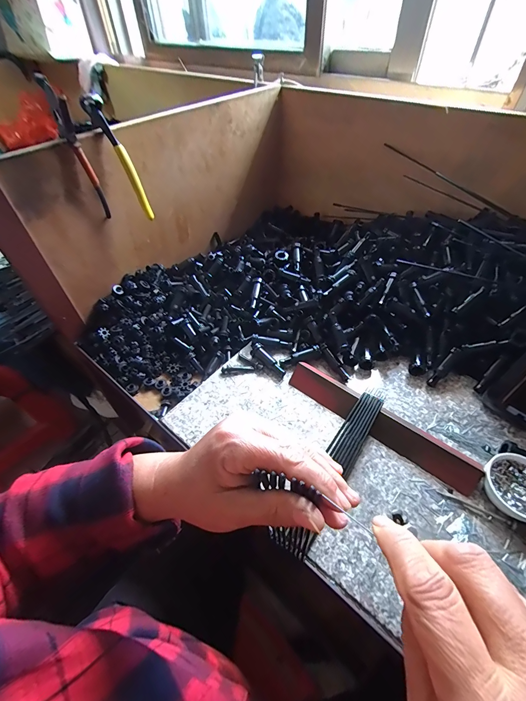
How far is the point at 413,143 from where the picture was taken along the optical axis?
0.55 metres

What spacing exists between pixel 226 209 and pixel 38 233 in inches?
14.95

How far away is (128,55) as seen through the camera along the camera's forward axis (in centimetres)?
117.9

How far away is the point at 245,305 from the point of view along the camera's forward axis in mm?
579

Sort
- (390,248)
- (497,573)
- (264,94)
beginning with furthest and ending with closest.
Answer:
(264,94) → (390,248) → (497,573)

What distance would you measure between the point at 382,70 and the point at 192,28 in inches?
23.28

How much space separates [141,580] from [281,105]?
98.0 centimetres

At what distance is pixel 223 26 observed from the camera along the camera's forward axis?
0.87 m

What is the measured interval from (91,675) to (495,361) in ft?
1.85

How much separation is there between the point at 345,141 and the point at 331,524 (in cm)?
68.4

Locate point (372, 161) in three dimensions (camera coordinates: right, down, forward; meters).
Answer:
(0.210, -0.363, 0.600)

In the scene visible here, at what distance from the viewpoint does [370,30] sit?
0.72 metres

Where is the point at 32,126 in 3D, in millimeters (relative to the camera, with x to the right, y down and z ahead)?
(-1001, -975, 1359)

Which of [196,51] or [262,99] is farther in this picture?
[196,51]

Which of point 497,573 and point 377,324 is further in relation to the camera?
point 377,324

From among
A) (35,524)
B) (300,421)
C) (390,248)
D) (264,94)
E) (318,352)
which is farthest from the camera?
(264,94)

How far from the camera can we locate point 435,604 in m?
0.11

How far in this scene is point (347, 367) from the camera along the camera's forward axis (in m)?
0.50

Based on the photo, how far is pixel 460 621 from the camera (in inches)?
4.31

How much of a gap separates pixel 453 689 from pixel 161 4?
1.59 metres

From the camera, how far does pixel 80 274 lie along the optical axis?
521 mm

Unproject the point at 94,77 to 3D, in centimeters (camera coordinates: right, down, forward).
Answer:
(-55.0, -89.1, 102.2)

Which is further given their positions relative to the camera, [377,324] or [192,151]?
[192,151]
